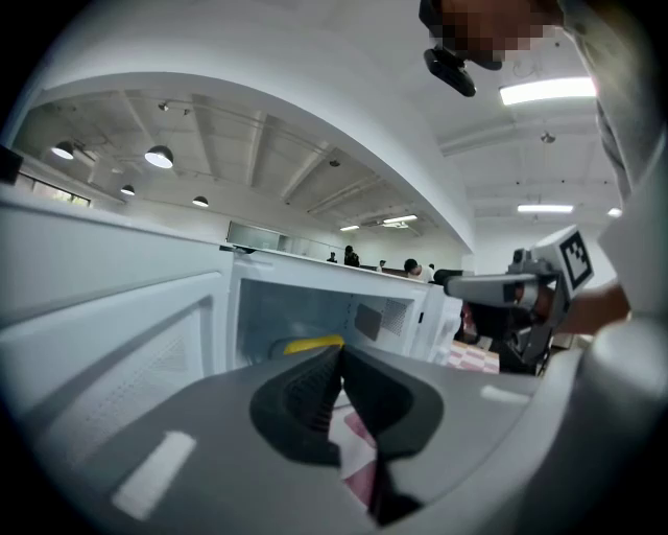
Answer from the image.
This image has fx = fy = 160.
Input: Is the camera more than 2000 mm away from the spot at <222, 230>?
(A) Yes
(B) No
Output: A
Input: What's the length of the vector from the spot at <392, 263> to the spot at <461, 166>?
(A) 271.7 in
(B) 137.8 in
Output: B
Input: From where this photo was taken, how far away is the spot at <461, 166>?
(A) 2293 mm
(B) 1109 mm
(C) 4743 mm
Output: A
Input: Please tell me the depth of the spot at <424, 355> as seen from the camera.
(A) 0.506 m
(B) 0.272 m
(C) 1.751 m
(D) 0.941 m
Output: B
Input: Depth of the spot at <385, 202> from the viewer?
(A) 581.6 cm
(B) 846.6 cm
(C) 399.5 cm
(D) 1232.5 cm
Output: C
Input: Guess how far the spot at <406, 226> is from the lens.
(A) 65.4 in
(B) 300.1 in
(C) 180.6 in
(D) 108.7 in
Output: C
